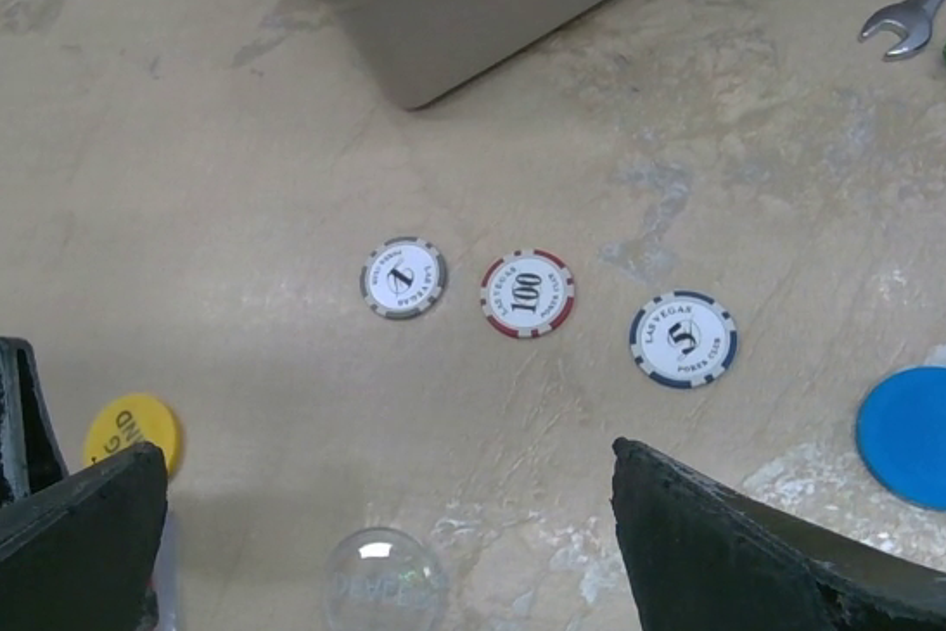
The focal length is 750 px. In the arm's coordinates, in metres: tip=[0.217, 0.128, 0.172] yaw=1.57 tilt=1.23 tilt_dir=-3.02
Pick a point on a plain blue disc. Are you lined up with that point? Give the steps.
Plain blue disc: at (943, 438)
Going straight down, the gripper lands at: (520, 554)
Gap right in the picture ≈ 0.150 m
Gap up in the picture ≈ 0.033 m
Picture right, in the arm's axes = (cos(yaw), sin(yaw)) = (cos(1.57), sin(1.57)) = (0.001, 1.000)
Picture up, in the arm's axes = (-sin(yaw), cos(yaw)) = (-1.000, 0.001)
Move = gap right × picture right + gap up × picture up = 0.150 × (0.001, 1.000) + 0.033 × (-1.000, 0.001) = (-0.033, 0.150) m
New position = tip + move = (0.217, 0.128) + (-0.033, 0.150) = (0.184, 0.278) m
Length of the move = √((-0.033)² + 0.150²) = 0.154 m
Lined up (within 0.02 m)? 0.154 ≥ 0.02, so no
